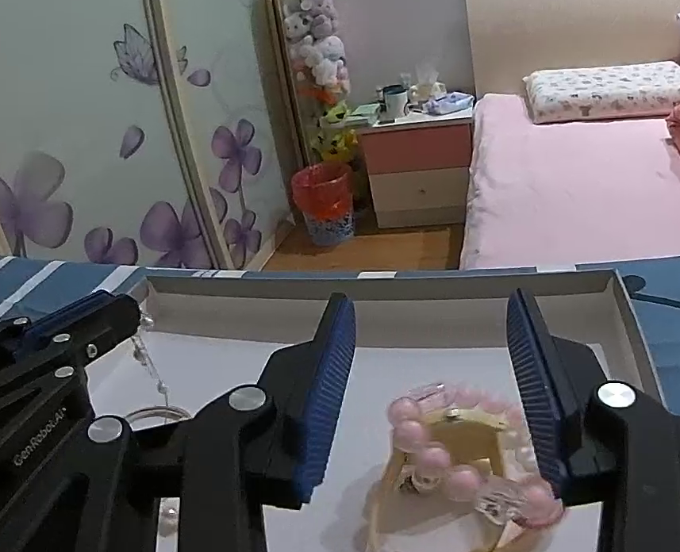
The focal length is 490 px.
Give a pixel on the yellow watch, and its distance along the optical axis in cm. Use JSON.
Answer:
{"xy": [449, 547], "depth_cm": 17.4}

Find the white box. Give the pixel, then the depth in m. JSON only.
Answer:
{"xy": [624, 301], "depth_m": 0.231}

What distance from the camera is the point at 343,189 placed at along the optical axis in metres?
1.97

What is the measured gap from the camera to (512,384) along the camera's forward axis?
0.24m

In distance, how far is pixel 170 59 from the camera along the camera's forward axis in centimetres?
139.8

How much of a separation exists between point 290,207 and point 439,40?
1.01 meters

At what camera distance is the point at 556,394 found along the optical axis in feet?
0.27

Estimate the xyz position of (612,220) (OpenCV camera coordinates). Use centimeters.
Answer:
(57.3, -10.1, 92.0)

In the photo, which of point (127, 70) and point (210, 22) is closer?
point (127, 70)

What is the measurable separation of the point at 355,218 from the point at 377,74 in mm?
658

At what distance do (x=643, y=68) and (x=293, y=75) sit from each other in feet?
4.94

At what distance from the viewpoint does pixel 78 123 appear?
112.7cm

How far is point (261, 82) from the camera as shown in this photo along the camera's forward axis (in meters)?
1.99

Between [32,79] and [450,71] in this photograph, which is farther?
[450,71]

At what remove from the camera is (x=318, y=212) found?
6.526ft

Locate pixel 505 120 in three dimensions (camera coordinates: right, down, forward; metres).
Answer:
(0.583, -0.547, 1.603)

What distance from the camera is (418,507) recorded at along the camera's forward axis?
19.5 cm

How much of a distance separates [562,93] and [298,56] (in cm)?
110.9

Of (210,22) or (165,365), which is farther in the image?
(210,22)
